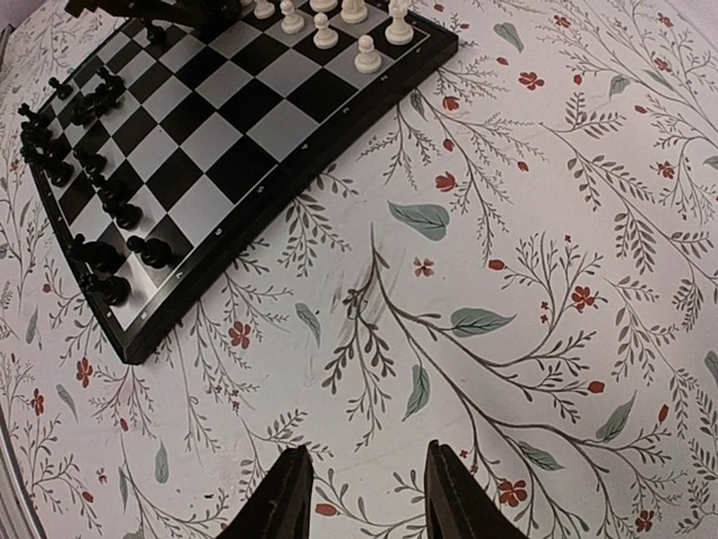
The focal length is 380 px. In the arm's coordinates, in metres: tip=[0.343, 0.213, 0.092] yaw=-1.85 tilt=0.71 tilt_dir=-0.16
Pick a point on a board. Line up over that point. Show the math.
Board: pixel (232, 115)
Where the gripper would land: (383, 420)
Gap right in the image ≈ -0.083 m
Gap up in the image ≈ 0.173 m
Image right, in the arm's axes = (cos(yaw), sin(yaw)) = (cos(-1.85), sin(-1.85)) = (-0.276, -0.961)
Image up, in the arm's axes = (-sin(yaw), cos(yaw)) = (0.961, -0.276)
Move = gap right × image right + gap up × image up = -0.083 × (-0.276, -0.961) + 0.173 × (0.961, -0.276) = (0.189, 0.032) m
Target = tip + move = (0.343, 0.213) + (0.189, 0.032) = (0.532, 0.245) m
Distance to move = √(0.189² + 0.032²) = 0.192 m
Lined up to begin with (within 0.02 m)? 0.192 ≥ 0.02, so no
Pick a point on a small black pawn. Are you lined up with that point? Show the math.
Small black pawn: pixel (155, 253)
Where the gripper would land: (383, 420)
Gap right in the image ≈ -0.119 m
Gap up in the image ≈ 0.085 m
Image right, in the arm's axes = (cos(yaw), sin(yaw)) = (cos(-1.85), sin(-1.85)) = (-0.276, -0.961)
Image up, in the arm's axes = (-sin(yaw), cos(yaw)) = (0.961, -0.276)
Move = gap right × image right + gap up × image up = -0.119 × (-0.276, -0.961) + 0.085 × (0.961, -0.276) = (0.115, 0.091) m
Target = tip + move = (0.343, 0.213) + (0.115, 0.091) = (0.458, 0.304) m
Distance to move = √(0.115² + 0.091²) = 0.147 m
Lined up (within 0.02 m)? 0.147 ≥ 0.02, so no
